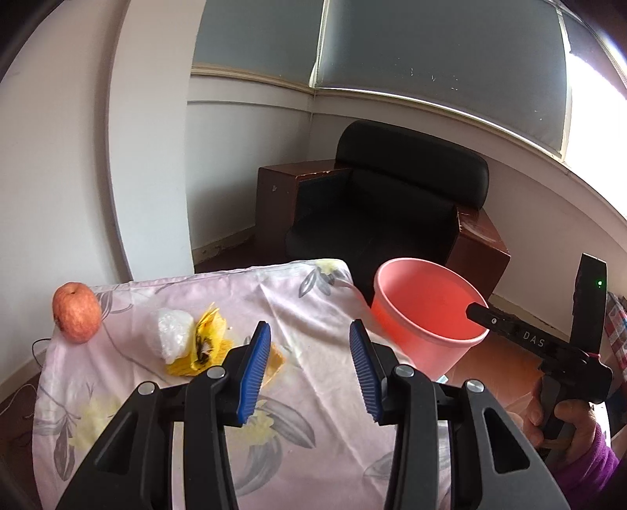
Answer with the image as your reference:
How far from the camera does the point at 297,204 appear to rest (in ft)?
2.794

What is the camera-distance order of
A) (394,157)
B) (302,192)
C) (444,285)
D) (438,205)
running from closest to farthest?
(444,285)
(302,192)
(438,205)
(394,157)

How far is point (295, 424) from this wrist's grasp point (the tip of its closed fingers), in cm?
14.8

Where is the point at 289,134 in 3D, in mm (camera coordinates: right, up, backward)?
(-134, 823, -1350)

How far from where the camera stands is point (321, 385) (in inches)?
9.91

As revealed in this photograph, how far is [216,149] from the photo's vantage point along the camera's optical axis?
100.3cm

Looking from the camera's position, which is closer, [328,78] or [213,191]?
[213,191]

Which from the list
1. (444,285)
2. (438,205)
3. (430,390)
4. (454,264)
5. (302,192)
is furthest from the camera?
(438,205)

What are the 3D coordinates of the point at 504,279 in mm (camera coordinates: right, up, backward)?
(1163, -78, -1114)

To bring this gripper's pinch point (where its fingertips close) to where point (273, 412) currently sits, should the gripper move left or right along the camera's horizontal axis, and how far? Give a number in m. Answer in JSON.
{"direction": "left", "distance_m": 0.039}

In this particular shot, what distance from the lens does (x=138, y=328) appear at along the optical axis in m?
0.260

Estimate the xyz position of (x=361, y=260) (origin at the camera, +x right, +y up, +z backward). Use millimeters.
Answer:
(160, 17, -755)

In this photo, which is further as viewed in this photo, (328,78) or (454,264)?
(328,78)

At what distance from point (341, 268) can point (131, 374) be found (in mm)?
366

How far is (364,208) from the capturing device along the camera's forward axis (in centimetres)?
113.0

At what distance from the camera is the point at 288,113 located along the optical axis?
1246 mm

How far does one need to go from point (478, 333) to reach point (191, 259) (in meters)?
0.976

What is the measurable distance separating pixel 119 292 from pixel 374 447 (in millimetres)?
399

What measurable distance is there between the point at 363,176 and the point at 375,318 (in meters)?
0.949

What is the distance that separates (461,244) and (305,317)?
501 mm

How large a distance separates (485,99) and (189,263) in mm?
1648

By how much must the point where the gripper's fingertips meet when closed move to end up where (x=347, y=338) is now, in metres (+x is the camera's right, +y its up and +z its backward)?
(0.047, -0.060, -0.172)

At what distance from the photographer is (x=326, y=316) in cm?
33.9

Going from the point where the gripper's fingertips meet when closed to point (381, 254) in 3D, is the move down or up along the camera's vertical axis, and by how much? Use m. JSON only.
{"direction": "up", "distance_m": 0.076}

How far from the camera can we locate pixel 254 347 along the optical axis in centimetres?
9.5

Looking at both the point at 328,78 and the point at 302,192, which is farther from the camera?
the point at 328,78

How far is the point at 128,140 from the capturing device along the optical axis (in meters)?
0.485
